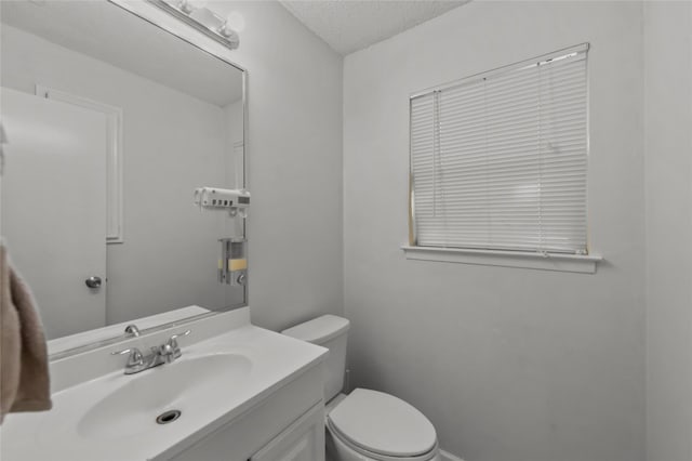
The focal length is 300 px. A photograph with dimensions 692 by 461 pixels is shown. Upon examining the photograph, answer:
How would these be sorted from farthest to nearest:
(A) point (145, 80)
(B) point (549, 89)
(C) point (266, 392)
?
(B) point (549, 89) > (A) point (145, 80) > (C) point (266, 392)

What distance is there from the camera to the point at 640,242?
108 centimetres

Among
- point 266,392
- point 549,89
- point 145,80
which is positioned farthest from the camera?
point 549,89

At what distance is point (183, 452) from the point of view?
619 mm

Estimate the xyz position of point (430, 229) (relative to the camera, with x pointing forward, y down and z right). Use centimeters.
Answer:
(156, 0, 45)

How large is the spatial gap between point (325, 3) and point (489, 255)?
1425 mm

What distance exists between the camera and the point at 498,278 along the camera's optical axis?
1358 millimetres

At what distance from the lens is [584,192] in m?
1.18

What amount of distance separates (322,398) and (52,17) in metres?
1.41

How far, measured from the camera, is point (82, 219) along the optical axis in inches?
34.4

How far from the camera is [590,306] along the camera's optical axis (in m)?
1.17

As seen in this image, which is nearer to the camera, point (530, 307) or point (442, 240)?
point (530, 307)

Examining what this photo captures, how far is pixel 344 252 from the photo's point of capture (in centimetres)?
187

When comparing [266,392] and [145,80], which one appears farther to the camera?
[145,80]

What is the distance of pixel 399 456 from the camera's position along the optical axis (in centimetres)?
104

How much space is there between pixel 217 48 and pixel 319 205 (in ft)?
2.79

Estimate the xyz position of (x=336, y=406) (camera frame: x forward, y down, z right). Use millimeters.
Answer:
(1342, 798, -42)

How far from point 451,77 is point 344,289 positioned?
4.32 feet

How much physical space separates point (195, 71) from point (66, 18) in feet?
1.19

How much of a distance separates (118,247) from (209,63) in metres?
0.77

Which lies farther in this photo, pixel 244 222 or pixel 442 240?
pixel 442 240

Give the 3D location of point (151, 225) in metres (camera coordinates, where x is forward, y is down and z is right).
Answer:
(1.01, -0.02, -0.67)

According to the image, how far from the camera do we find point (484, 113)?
4.55ft
